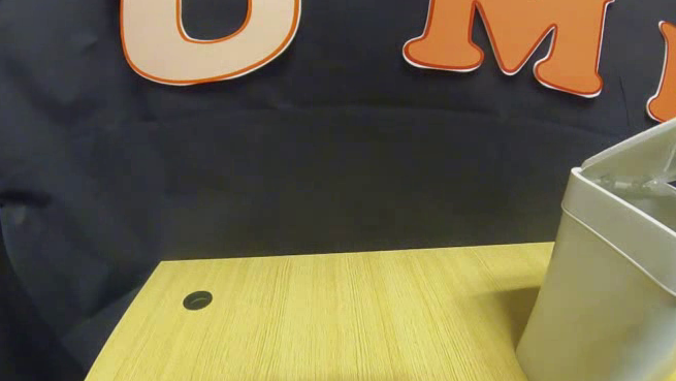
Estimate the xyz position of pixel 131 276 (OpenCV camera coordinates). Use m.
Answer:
(-0.422, 0.173, 0.555)

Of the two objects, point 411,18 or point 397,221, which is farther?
point 397,221

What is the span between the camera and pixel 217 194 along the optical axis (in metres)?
0.524

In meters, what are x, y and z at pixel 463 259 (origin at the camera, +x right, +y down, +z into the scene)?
(0.241, 0.142, 0.583)

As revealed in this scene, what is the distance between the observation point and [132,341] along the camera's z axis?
407 mm

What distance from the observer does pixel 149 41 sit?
15.03 inches

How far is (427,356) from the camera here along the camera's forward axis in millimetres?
381

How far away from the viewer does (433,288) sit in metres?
0.516

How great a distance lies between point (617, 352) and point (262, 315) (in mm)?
480

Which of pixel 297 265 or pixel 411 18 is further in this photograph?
pixel 297 265

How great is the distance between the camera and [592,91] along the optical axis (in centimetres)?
44.4

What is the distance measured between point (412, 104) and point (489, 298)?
375mm

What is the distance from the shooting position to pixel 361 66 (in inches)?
17.23

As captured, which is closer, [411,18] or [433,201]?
[411,18]

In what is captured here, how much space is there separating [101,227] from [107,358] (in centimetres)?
26.9

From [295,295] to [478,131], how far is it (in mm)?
425

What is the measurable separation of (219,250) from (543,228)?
0.654 meters

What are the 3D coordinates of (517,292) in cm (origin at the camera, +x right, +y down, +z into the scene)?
(31.5, 18.8, 48.8)

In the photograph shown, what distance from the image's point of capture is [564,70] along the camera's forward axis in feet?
1.403

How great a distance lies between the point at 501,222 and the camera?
581 mm

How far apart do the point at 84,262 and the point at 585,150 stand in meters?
0.984
